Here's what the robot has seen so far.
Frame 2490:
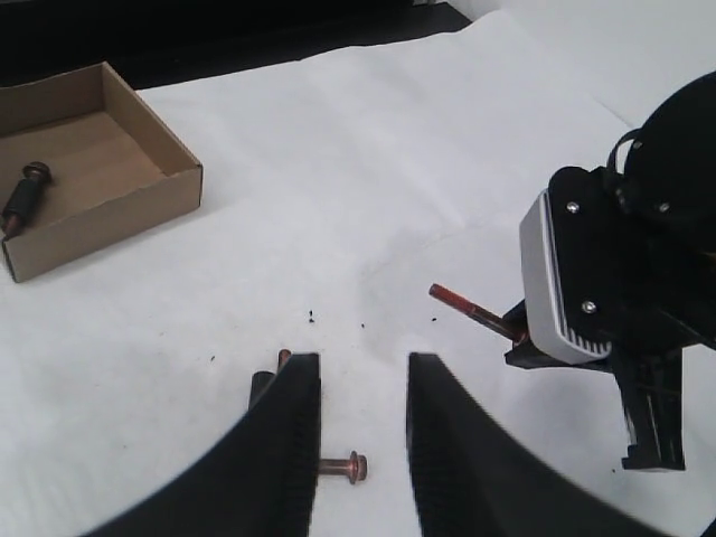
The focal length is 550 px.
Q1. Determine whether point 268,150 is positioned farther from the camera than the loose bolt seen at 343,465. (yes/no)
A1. Yes

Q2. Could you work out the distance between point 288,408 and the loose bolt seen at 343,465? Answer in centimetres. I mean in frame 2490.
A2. Somewhere around 29.3 cm.

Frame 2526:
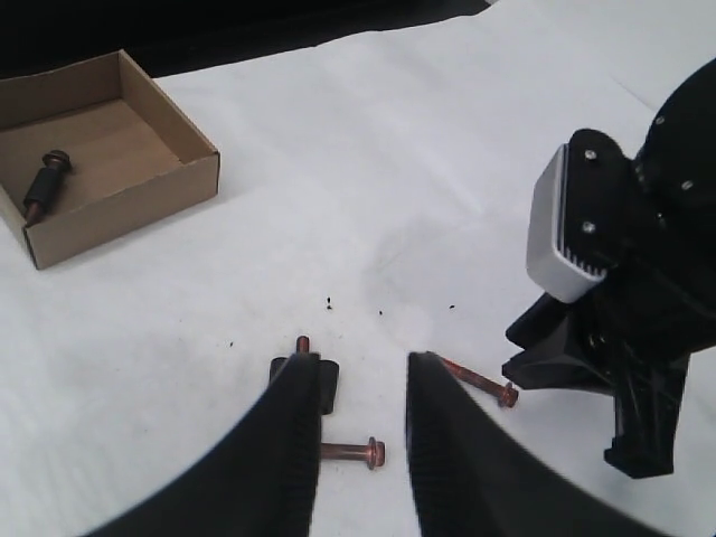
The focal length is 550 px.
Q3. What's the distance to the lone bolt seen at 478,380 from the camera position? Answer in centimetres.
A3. Depth: 41.4 cm.

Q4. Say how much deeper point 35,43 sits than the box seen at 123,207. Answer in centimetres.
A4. Estimated 13.2 cm.

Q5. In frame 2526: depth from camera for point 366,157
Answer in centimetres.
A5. 55.1 cm, roughly.

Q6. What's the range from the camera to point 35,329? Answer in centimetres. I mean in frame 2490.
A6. Roughly 37.3 cm.

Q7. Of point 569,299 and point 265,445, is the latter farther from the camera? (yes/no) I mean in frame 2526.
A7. No

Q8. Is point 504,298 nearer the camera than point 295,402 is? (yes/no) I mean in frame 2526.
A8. No

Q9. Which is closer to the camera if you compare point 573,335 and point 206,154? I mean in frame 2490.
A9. I'd say point 573,335.

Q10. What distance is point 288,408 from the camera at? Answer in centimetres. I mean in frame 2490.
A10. It's roughly 9.1 cm from the lens.

